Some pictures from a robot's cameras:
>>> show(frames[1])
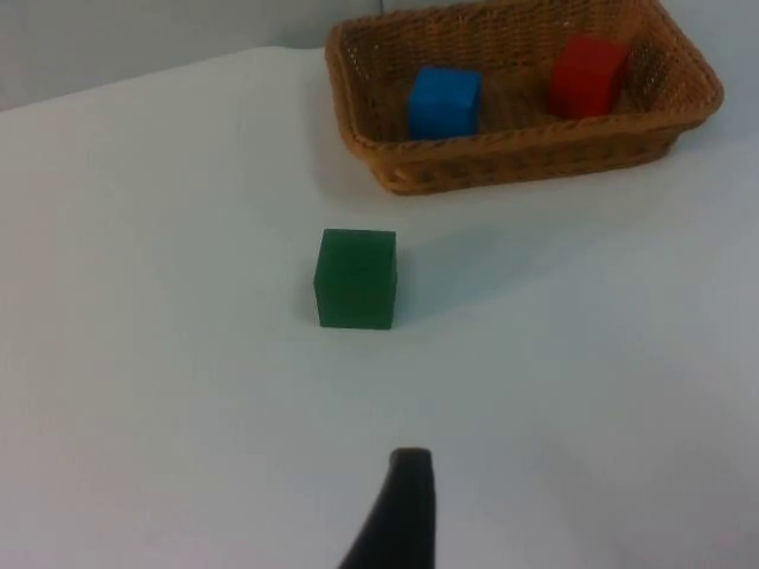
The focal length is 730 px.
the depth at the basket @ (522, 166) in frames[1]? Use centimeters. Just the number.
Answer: 57.1
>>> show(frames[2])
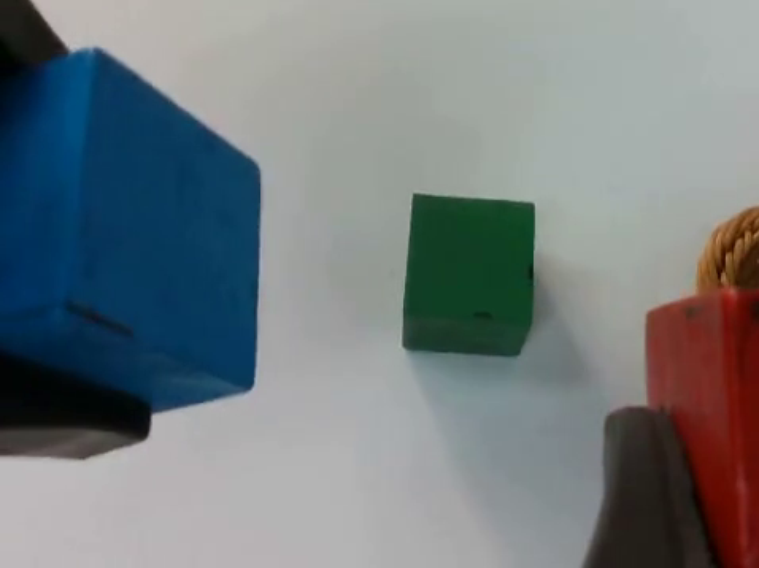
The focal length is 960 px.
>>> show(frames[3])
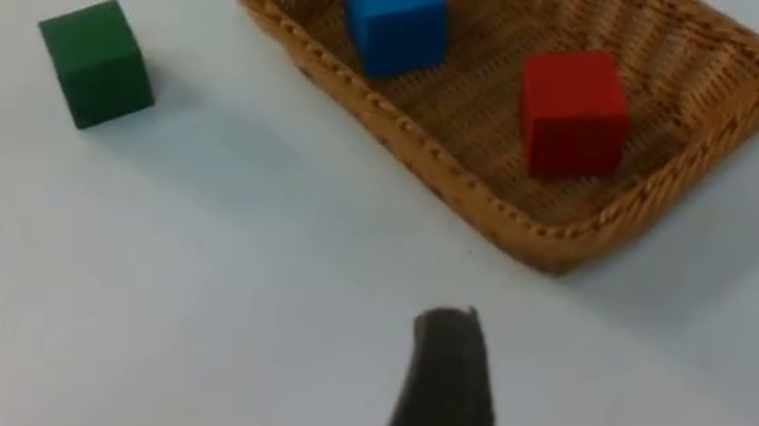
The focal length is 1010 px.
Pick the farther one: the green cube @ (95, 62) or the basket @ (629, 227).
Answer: green cube
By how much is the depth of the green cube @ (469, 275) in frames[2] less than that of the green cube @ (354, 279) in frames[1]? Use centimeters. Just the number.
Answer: 10.4
